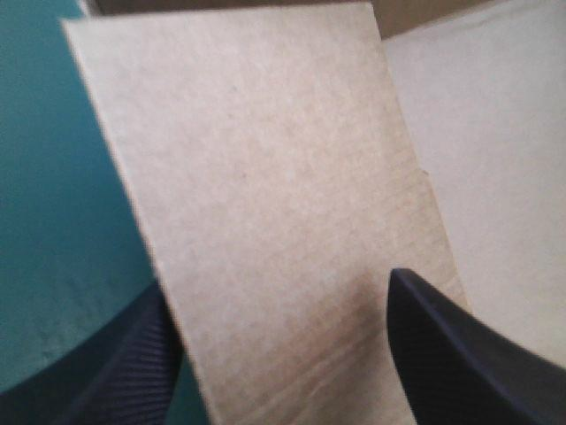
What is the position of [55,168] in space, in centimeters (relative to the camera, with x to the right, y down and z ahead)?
(-10.4, -1.0, 20.5)

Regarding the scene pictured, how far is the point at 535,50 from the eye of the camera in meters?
0.210

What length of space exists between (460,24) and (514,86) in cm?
3.9

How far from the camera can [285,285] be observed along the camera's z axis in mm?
112

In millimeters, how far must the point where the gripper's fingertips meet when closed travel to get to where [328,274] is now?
14

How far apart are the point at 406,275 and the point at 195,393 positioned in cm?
14.6

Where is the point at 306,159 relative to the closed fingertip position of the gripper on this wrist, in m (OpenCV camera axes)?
(0.006, -0.040, 0.001)

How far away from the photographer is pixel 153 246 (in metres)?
0.095

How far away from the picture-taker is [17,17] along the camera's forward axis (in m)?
0.200

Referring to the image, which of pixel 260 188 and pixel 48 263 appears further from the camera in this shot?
pixel 48 263

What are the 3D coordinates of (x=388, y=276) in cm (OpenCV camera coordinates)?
(3.3, 2.6, 13.5)

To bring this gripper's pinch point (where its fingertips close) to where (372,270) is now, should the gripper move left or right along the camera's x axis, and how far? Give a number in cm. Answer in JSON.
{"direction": "right", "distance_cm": 2.6}

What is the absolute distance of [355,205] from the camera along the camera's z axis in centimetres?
13.0

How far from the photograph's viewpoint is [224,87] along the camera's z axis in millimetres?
109

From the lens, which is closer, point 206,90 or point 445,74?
point 206,90

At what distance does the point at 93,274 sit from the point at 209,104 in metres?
0.138

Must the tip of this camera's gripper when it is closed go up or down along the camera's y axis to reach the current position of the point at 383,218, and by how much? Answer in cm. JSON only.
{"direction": "up", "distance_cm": 2.3}

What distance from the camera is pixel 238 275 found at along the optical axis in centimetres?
10.5

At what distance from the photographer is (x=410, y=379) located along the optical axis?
0.104 meters

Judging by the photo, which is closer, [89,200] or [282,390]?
[282,390]

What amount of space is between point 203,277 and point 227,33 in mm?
61

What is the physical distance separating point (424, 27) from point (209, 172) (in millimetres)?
154

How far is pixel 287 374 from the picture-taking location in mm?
110

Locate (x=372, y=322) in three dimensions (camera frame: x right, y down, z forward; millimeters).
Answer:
(27, 39, 129)

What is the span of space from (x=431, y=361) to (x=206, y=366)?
0.158 feet
